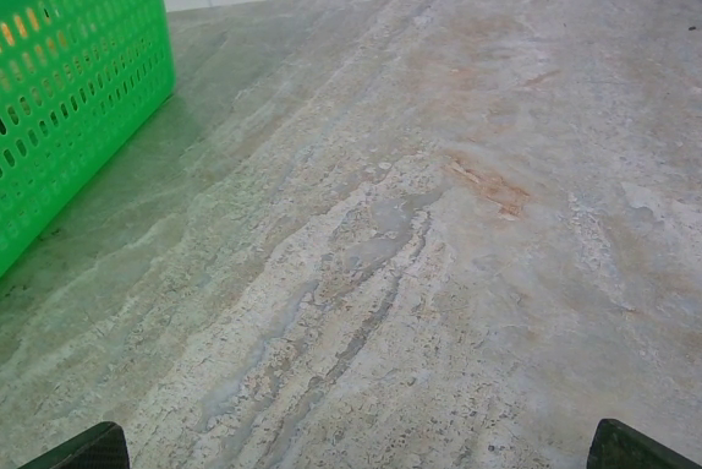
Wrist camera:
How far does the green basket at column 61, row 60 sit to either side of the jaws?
127 millimetres to the left

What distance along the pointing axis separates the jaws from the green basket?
152 millimetres

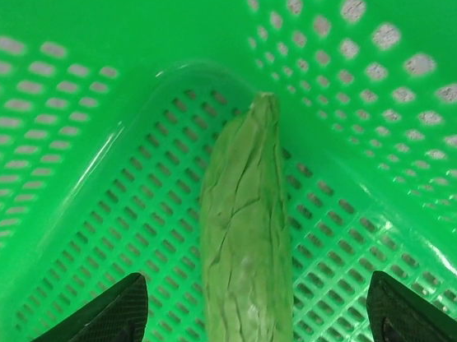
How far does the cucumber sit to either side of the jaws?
4 millimetres to the left

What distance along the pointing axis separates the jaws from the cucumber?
16 millimetres

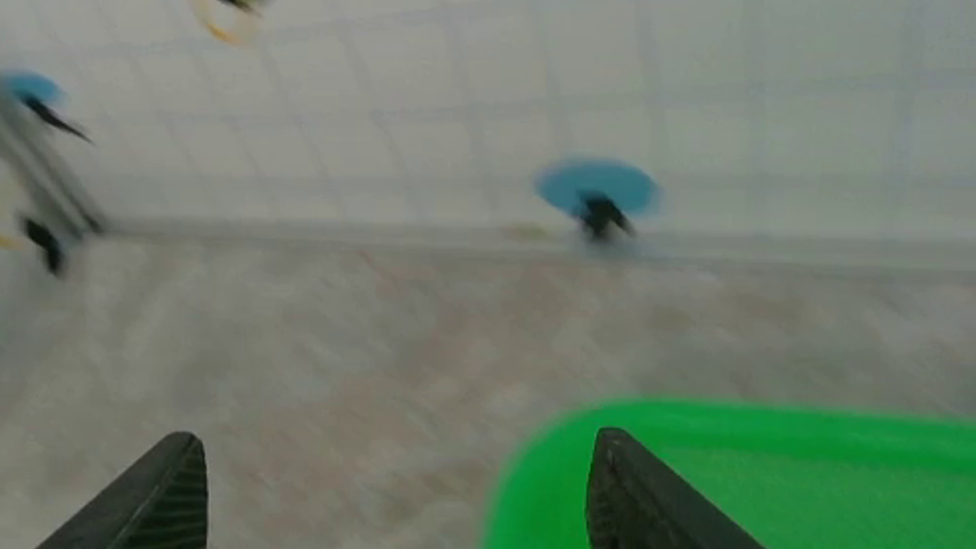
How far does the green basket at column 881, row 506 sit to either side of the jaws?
211 millimetres to the right

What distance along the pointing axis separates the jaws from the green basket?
169 millimetres

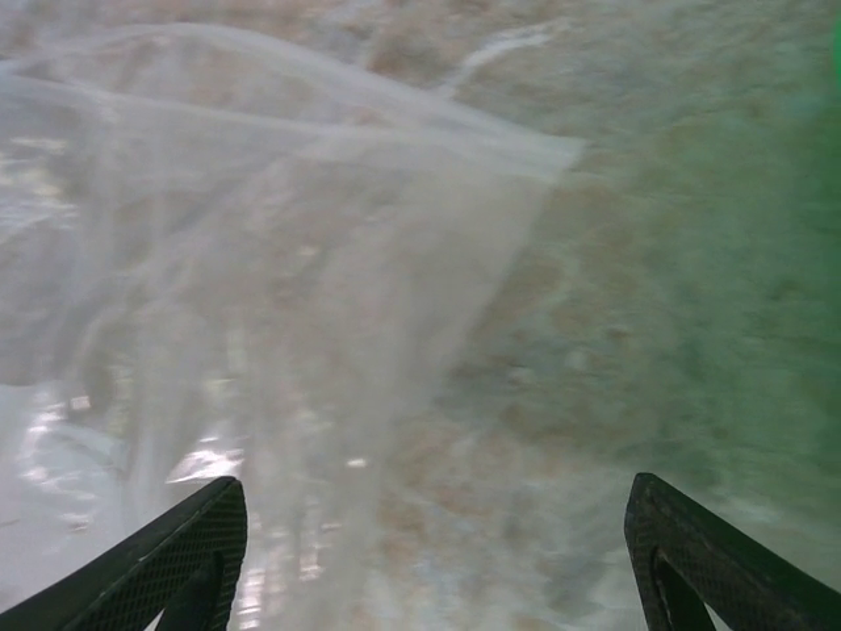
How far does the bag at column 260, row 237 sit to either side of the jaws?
59 millimetres to the left

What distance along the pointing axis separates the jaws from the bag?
97 millimetres

